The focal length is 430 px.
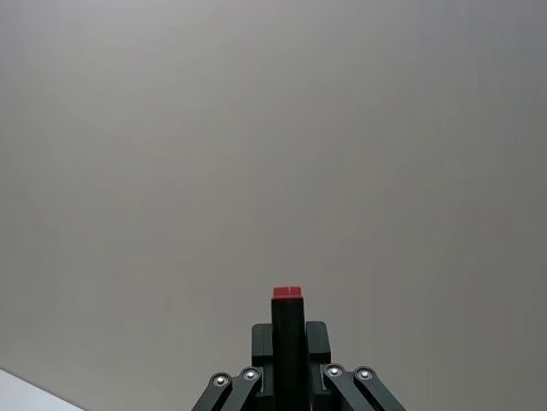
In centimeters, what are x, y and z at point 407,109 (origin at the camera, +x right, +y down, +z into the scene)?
(11.1, -7.9, 35.3)

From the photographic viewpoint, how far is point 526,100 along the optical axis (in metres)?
0.314

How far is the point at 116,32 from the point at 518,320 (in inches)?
19.30

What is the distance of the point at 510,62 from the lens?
1.032 feet

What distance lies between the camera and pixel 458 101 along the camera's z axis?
334 millimetres

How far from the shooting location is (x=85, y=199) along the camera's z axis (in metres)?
0.536

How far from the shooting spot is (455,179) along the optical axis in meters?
0.344

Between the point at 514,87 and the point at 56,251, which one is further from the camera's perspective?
the point at 56,251

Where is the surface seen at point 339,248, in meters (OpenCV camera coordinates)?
(0.061, 0.040, 0.400)

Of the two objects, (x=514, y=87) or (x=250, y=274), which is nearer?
(x=514, y=87)

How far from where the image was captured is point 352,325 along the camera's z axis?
1.337ft

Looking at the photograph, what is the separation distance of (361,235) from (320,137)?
0.097 meters

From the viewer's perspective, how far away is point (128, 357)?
1.799 ft

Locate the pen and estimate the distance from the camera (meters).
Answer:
(286, 323), 0.156 meters

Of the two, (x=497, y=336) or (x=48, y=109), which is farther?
(x=48, y=109)

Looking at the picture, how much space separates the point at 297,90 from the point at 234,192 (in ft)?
0.401

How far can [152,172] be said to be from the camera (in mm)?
483

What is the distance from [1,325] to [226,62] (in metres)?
0.553
